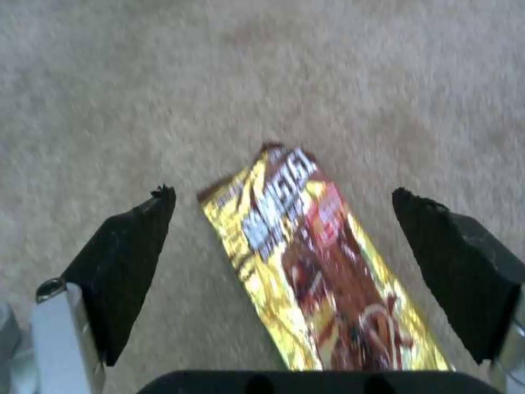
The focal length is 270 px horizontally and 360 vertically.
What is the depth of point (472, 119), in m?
0.198
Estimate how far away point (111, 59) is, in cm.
22.6
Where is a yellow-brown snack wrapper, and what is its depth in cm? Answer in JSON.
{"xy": [317, 263], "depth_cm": 14.5}
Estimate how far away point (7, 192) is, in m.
0.173
